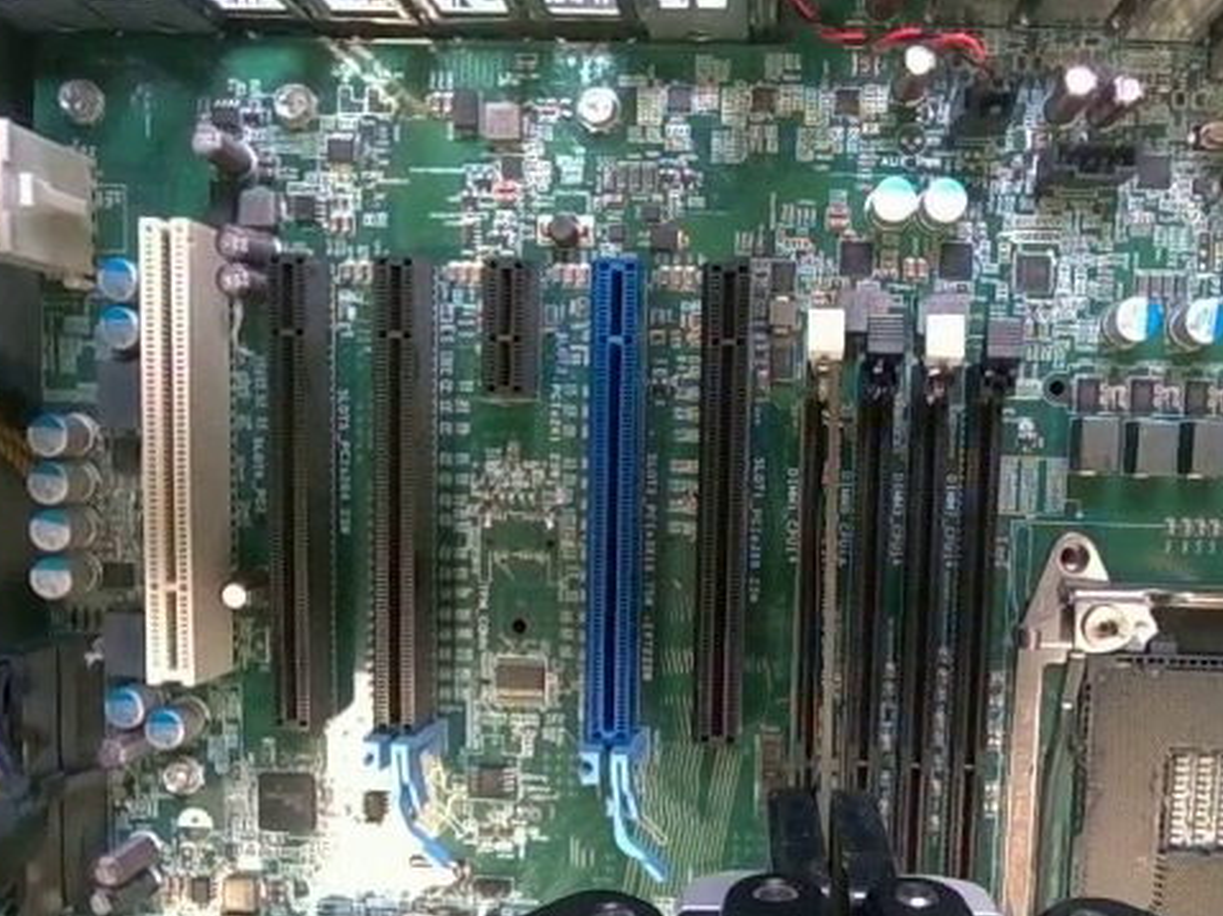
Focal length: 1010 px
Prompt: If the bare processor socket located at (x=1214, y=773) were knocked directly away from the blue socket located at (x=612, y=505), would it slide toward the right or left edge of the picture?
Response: right

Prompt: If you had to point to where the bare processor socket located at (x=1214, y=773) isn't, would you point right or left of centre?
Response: left

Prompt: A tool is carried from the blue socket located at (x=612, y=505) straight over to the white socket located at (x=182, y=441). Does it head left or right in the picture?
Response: left

